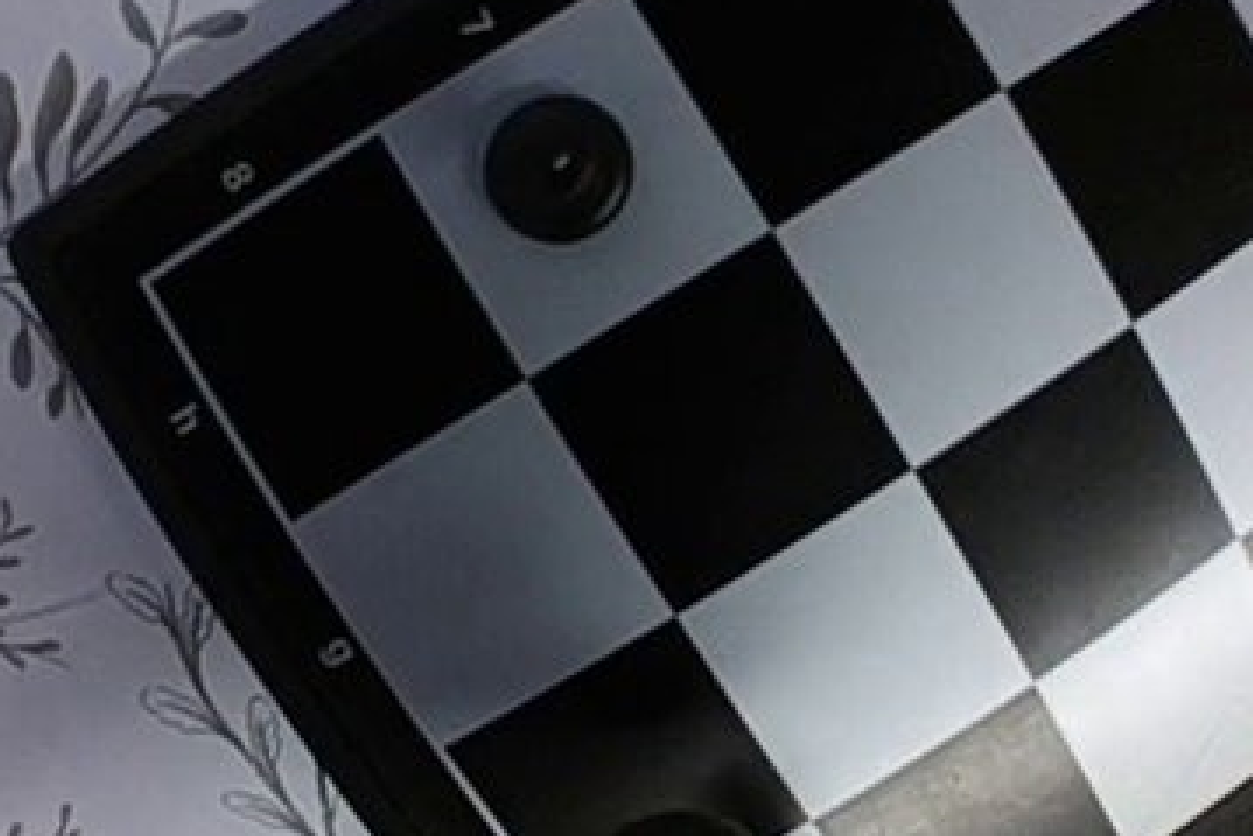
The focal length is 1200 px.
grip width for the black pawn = 1.6 centimeters
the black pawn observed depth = 12.7 centimeters
